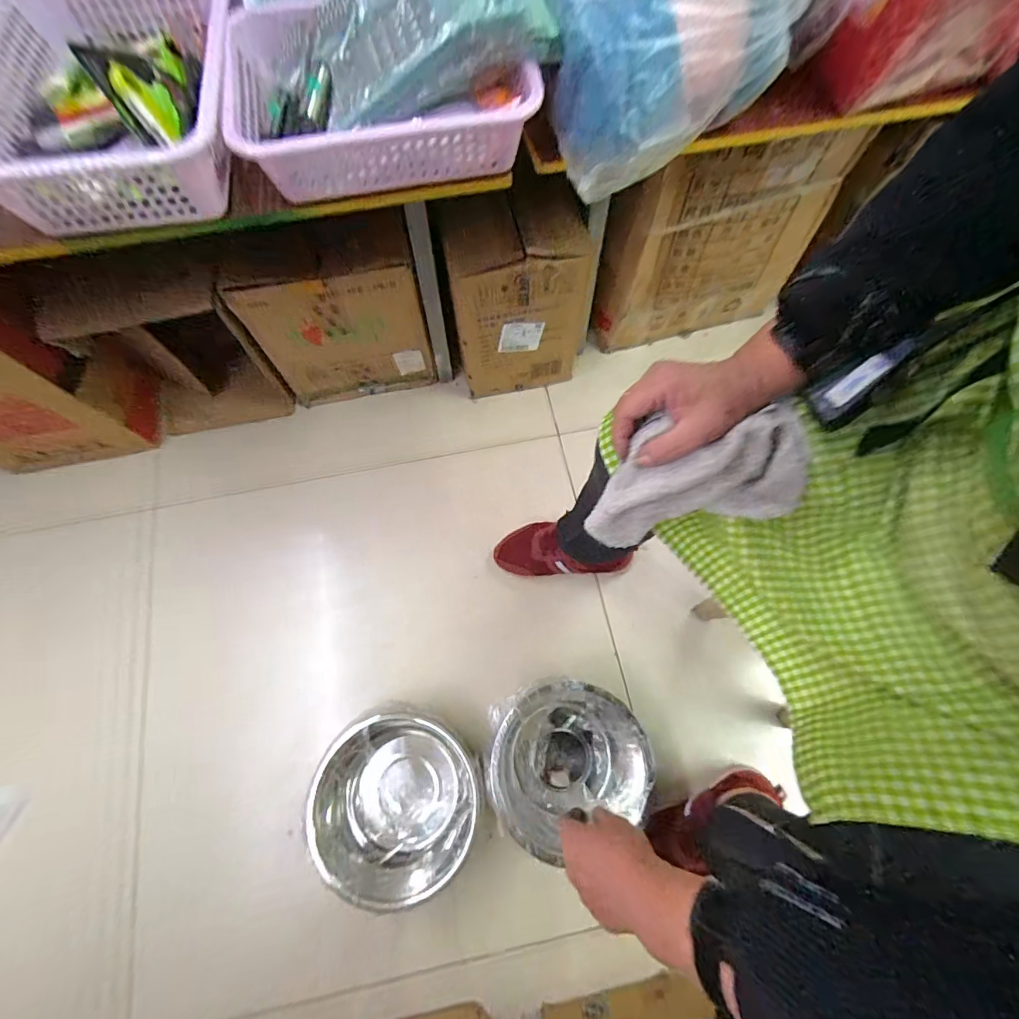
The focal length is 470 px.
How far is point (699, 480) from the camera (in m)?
0.36
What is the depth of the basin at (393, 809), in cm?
68.1
